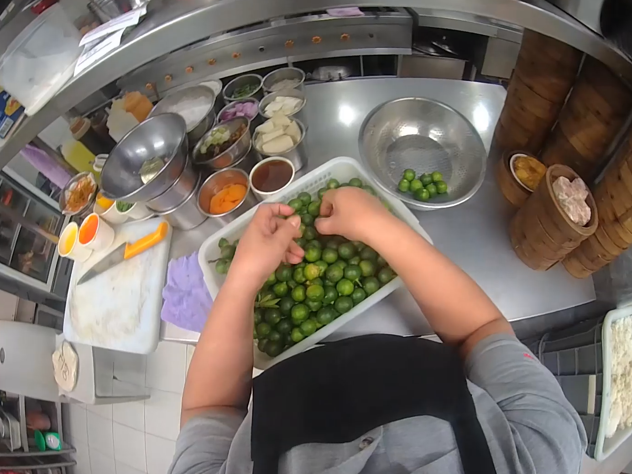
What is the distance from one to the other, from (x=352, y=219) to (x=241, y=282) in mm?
164

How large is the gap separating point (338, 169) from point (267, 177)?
0.722 ft

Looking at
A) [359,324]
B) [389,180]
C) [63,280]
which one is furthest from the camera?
[63,280]

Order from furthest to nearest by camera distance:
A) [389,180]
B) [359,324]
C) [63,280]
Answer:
1. [63,280]
2. [389,180]
3. [359,324]

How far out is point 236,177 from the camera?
0.606 meters

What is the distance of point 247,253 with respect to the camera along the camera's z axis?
1.081ft

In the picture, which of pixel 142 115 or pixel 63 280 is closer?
pixel 142 115

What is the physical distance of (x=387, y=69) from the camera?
1.812 m

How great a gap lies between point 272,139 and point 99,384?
6.384ft

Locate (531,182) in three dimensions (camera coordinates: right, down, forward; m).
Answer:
(0.492, -0.133, 0.490)

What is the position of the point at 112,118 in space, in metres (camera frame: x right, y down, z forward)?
(-0.526, -0.333, 0.553)

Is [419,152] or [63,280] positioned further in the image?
[63,280]

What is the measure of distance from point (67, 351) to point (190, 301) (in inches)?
44.68

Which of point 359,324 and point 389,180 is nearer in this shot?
point 359,324

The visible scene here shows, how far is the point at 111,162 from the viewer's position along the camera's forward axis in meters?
0.477

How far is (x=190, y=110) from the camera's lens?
63.2 cm

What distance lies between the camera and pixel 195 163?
1.869 ft

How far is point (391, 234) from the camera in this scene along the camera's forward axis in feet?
1.152

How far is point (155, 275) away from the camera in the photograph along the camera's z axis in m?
0.569

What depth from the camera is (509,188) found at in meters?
0.534

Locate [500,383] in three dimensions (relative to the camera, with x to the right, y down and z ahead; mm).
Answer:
(175, 128, 191)

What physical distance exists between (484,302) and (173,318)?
57.9 centimetres

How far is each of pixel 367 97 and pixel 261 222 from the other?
5.201ft
